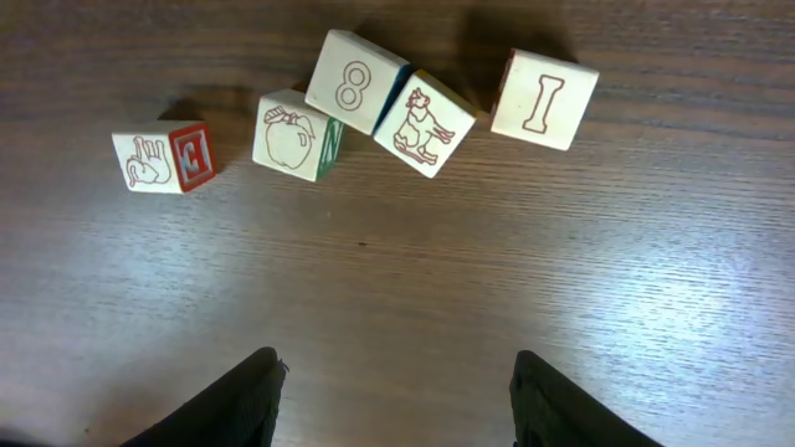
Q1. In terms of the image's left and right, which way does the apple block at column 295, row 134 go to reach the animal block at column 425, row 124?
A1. right

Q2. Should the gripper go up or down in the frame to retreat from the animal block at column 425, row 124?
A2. down

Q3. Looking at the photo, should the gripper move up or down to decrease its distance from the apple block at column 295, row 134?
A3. up

